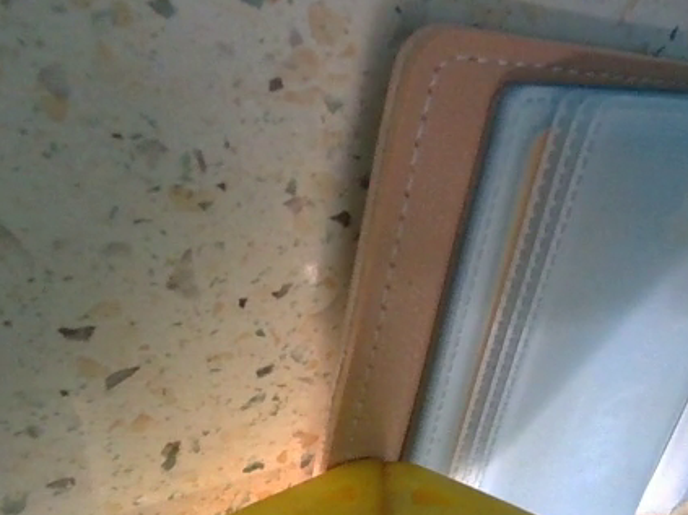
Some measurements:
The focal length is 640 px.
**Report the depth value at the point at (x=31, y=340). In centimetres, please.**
I'd estimate 6.3cm.

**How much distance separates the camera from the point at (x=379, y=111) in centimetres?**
The point at (x=379, y=111) sits about 7.1cm away.

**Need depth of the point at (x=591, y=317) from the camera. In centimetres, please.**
Maybe 9.1cm.

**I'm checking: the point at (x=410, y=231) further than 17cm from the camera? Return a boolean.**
false

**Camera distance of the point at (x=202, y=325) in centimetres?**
It's 7.2cm away.

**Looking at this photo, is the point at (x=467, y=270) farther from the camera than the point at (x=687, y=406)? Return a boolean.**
false

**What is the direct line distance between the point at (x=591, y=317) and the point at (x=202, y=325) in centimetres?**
approx 5.5cm

